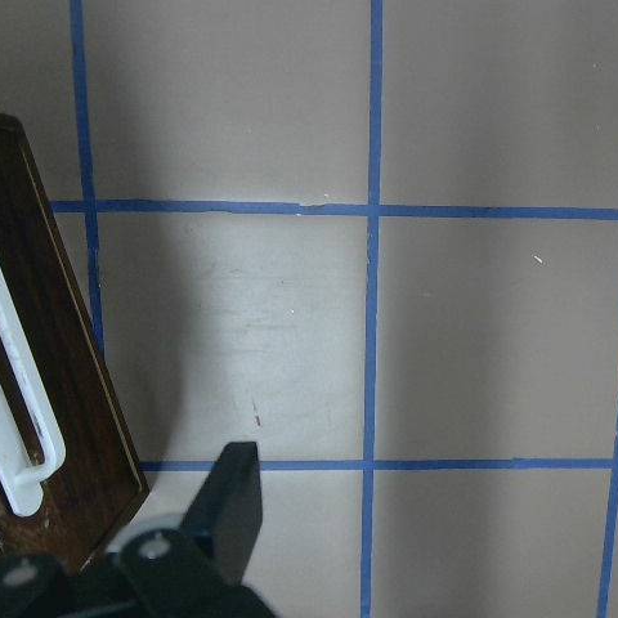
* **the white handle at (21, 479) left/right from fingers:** 0.25 meters to the left.
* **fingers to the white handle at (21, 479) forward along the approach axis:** 0.19 meters.
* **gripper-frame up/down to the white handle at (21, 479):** 0.11 meters down.
